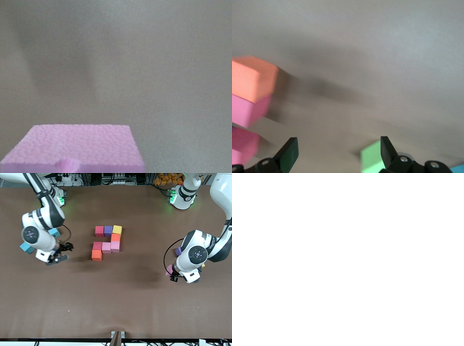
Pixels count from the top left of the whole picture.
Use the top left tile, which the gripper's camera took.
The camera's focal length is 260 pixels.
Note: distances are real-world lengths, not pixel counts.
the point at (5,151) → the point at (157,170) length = 178 mm
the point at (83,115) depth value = 292 mm
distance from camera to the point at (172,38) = 279 mm
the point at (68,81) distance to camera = 287 mm
